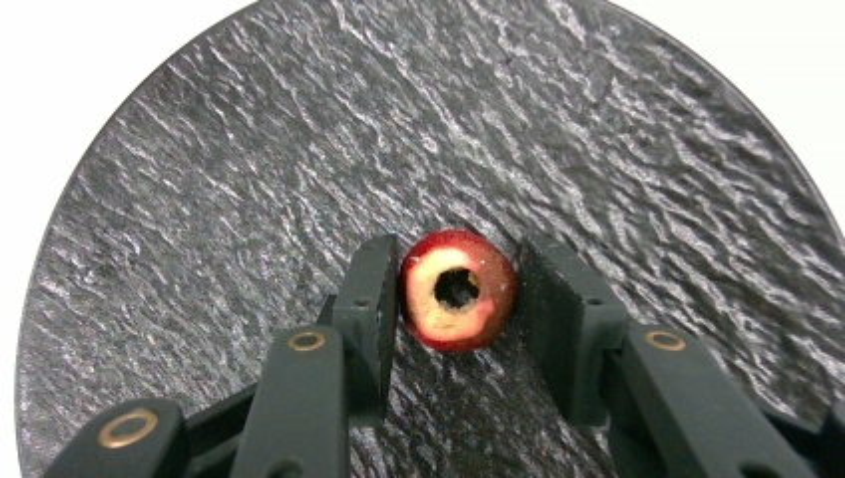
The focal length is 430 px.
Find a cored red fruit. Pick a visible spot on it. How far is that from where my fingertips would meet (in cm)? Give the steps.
Where the fingertips would meet: at (455, 271), depth ≈ 11.2 cm
Cored red fruit: at (445, 263), depth ≈ 8.5 cm
Ahead = object depth - fingertip depth = 8.5 - 11.2 = -2.7 cm
Right of the fingertips ≈ -0.4 cm
Down from the fingertips ≈ -0.4 cm
Distance = sqrt(ahead^2 + right^2 + down^2) = sqrt((-2.7)^2 + (-0.4)^2 + (-0.4)^2) = 2.8 cm
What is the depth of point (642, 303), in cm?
10.4
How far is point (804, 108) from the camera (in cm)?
11.3
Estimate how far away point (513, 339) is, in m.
0.111
